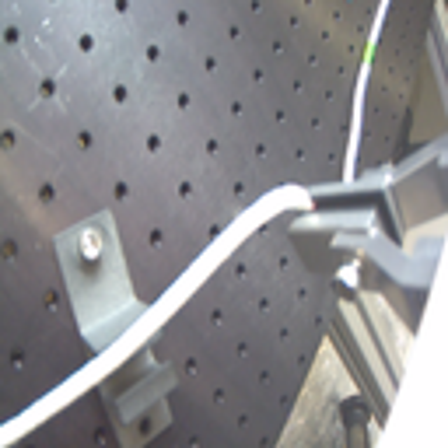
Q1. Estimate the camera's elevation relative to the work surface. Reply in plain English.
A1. The camera is at 15.7 cm.

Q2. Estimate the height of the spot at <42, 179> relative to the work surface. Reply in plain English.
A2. It's 0.0 cm up.

